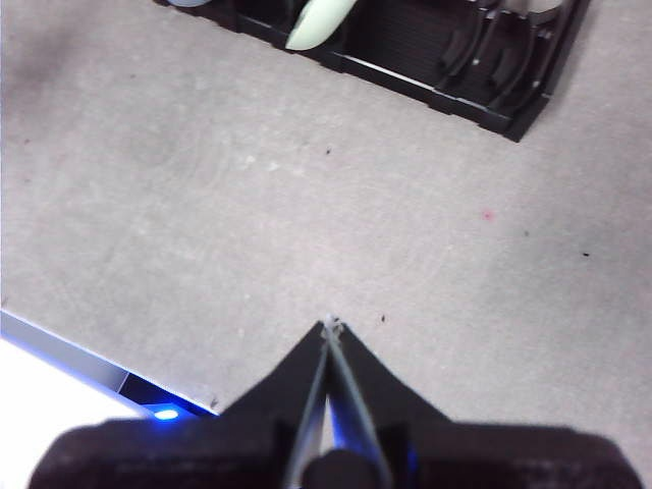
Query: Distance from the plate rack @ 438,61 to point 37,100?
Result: Roughly 403 millimeters.
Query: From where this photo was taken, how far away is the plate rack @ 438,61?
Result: Roughly 446 millimeters.
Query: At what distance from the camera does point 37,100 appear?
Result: Roughly 466 millimeters.
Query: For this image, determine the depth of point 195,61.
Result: Roughly 468 millimeters.
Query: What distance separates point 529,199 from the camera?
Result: Roughly 419 millimeters.
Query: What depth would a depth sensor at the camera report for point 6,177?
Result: Roughly 450 millimeters.
